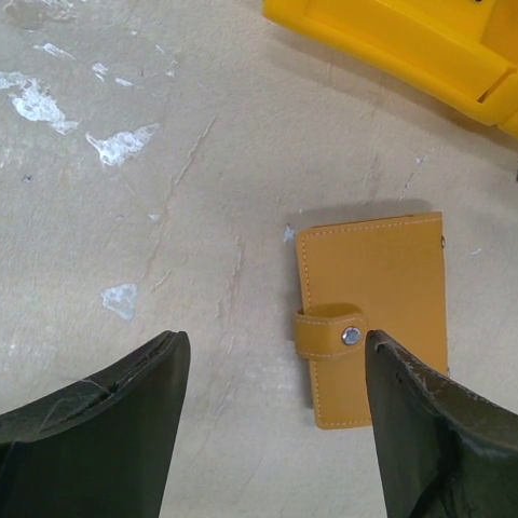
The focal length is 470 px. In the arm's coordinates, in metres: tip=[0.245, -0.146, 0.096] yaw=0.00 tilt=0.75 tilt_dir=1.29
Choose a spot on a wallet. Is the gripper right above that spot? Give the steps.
Wallet: at (370, 261)
Going straight down, the gripper lands at: (240, 295)
Error right in the picture ≈ 0.061 m
Error up in the picture ≈ 0.017 m
Picture right, in the arm's axes = (cos(yaw), sin(yaw)) = (cos(0.00), sin(0.00)) = (1.000, 0.000)
Picture up, in the arm's axes = (-sin(yaw), cos(yaw)) = (0.000, 1.000)
Move = error right * picture right + error up * picture up = 0.061 * (1.000, 0.000) + 0.017 * (0.000, 1.000) = (0.061, 0.017) m
Target = tip + move = (0.245, -0.146) + (0.061, 0.017) = (0.306, -0.129) m
Length of the move = sqrt(0.061^2 + 0.017^2) = 0.063 m
Lined up (within 0.02 m)? 0.063 >= 0.02, so no
